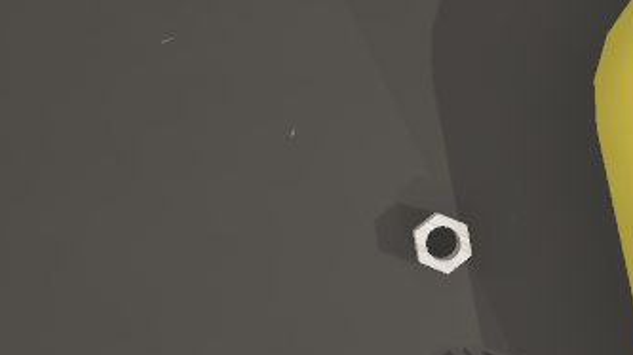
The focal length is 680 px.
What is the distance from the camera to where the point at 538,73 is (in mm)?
261

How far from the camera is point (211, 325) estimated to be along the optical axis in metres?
0.269

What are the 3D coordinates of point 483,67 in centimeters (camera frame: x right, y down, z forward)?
(6.6, -4.3, 26.2)

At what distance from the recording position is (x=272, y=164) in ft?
0.876

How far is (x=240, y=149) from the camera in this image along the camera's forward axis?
26.8 cm

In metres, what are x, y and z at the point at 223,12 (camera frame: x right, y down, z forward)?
(-0.038, -0.067, 0.268)

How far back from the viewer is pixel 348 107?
0.870ft

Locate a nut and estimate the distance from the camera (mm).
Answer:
(460,243), 253 mm

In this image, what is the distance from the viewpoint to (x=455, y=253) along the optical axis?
0.844 feet

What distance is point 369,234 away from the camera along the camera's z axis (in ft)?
0.869

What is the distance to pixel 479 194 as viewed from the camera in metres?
0.262
